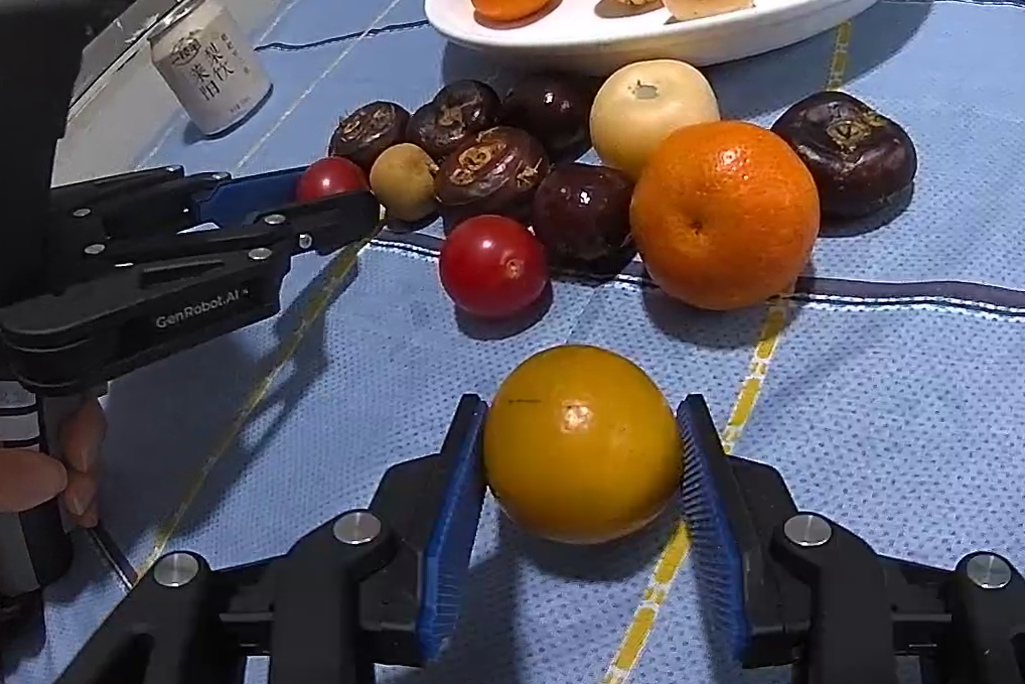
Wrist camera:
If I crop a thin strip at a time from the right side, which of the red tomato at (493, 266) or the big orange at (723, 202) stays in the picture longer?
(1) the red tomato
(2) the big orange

(1) the red tomato

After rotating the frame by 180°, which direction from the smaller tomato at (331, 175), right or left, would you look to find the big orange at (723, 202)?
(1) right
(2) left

(2) left

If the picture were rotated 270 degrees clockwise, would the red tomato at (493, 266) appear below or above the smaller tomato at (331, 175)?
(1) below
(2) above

(2) above

